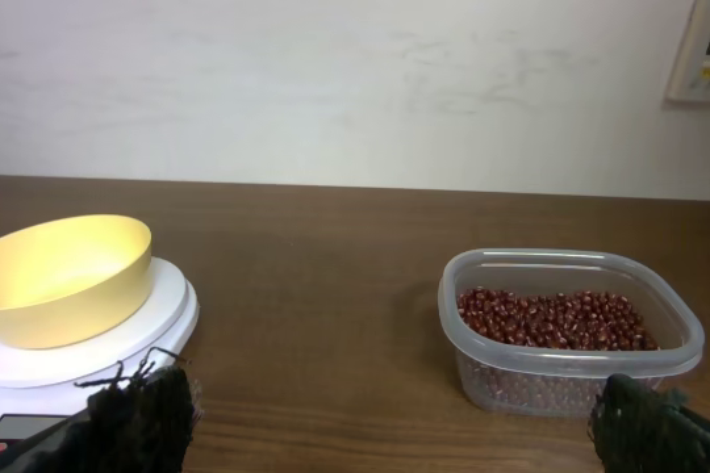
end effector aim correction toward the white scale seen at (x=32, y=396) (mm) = 232 to the left, 132 down
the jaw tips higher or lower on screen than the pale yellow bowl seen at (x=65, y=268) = lower
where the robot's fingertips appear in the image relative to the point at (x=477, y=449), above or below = above
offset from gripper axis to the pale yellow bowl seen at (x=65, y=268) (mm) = 272 to the left, 95 down
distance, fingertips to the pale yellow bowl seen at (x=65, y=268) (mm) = 367
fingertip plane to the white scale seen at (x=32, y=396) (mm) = 127
